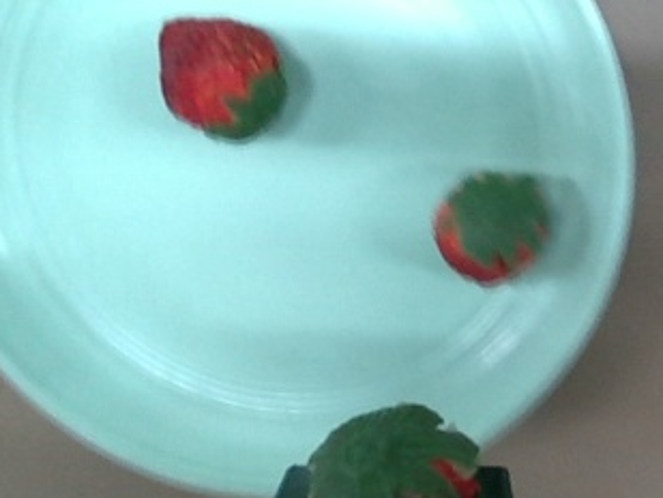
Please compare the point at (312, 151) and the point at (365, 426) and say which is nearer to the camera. The point at (365, 426)
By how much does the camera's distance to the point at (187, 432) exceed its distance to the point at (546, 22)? 0.055 metres
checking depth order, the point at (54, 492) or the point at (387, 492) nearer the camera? The point at (387, 492)
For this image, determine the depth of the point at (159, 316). 0.268 metres
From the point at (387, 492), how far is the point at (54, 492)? 0.206 metres
